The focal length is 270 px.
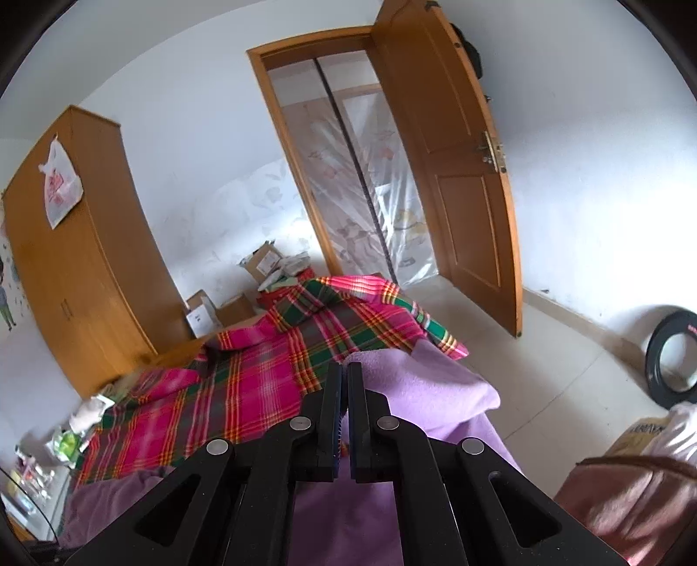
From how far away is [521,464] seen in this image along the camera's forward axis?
66.4cm

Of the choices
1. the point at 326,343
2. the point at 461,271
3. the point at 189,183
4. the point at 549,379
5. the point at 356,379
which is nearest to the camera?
the point at 356,379

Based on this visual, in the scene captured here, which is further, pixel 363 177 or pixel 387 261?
pixel 387 261

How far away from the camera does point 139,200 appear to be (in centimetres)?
122.5

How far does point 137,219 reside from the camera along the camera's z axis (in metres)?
1.17

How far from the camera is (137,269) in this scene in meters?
1.07

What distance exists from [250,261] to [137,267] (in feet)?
2.17

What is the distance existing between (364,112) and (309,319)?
70.00 inches

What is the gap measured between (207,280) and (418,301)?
1.45 metres

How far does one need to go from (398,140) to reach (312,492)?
6.939 feet

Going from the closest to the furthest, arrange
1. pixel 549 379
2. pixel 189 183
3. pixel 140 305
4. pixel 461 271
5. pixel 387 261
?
1. pixel 549 379
2. pixel 140 305
3. pixel 189 183
4. pixel 461 271
5. pixel 387 261

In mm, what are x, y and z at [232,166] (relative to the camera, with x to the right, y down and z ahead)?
(-665, -770, 1327)

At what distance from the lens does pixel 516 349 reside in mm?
1139

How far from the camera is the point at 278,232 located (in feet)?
5.01

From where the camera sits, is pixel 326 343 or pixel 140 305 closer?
pixel 326 343

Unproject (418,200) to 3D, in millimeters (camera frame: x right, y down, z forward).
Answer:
(555, -771, 1947)

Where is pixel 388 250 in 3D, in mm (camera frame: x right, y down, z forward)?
(320, -376, 2032)

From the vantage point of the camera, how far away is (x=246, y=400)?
15.05 inches

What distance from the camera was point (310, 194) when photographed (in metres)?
1.49

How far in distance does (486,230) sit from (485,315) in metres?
0.54

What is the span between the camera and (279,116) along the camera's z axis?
50.19 inches

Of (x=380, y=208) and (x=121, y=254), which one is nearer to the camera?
(x=121, y=254)

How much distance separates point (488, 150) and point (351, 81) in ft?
4.35
